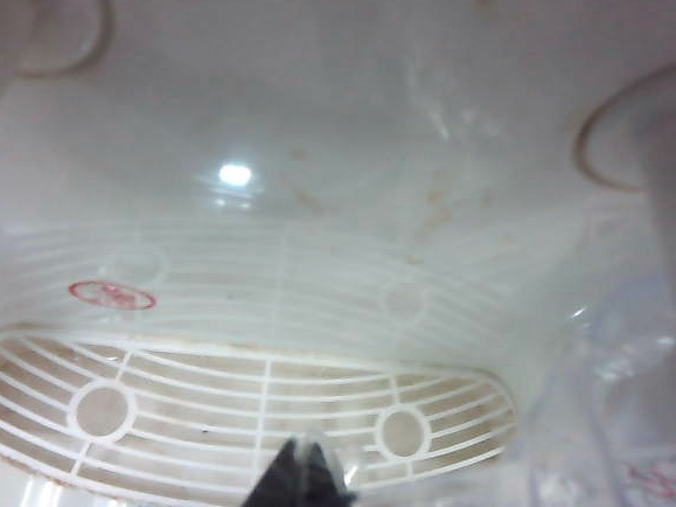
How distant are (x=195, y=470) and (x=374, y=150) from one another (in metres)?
0.169

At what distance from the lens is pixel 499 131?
8.6 cm

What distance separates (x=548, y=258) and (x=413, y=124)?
61 millimetres

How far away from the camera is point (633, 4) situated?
6.3 cm

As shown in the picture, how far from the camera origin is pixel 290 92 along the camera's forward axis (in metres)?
0.082

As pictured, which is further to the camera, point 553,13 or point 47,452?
point 47,452

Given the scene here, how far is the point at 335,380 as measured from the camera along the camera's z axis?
0.234 m

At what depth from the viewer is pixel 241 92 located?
3.27 inches

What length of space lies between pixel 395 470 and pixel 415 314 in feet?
0.280

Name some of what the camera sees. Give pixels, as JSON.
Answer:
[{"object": "water dispenser", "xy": [340, 106]}]

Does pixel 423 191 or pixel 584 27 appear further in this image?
pixel 423 191

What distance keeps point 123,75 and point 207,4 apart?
0.021 meters

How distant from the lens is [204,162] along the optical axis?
0.102 m

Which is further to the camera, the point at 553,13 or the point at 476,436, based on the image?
the point at 476,436

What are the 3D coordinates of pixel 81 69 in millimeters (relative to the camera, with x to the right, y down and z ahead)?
(-39, -28, 81)

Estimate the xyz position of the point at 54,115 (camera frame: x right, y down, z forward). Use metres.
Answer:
(-0.048, -0.023, 0.091)

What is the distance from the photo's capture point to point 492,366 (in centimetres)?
23.1

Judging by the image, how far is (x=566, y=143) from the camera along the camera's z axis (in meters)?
0.088
